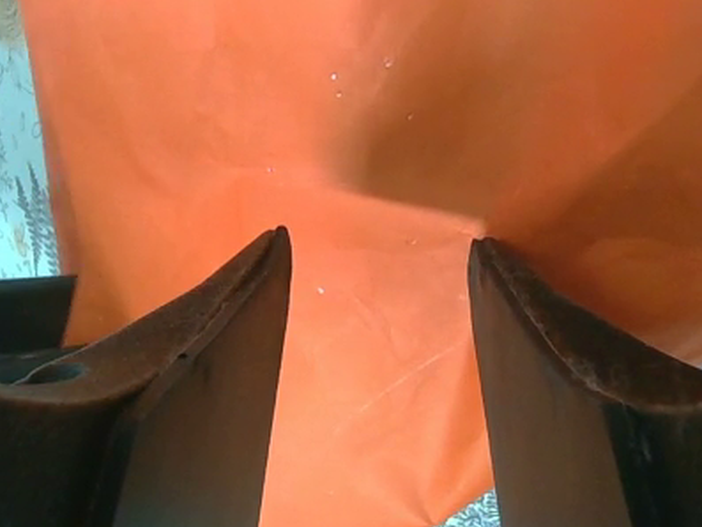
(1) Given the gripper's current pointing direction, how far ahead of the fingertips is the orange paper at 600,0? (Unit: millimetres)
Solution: 13mm
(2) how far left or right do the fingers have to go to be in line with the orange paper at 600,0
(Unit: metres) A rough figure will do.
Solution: 0.04m right
